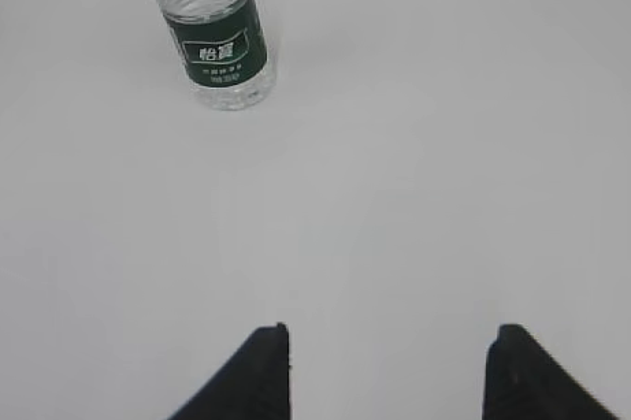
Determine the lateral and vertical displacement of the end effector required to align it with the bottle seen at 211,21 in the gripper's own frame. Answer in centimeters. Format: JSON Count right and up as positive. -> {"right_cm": -9.9, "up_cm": 0.7}
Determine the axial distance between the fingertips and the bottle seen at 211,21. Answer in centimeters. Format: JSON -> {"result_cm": 33.1}
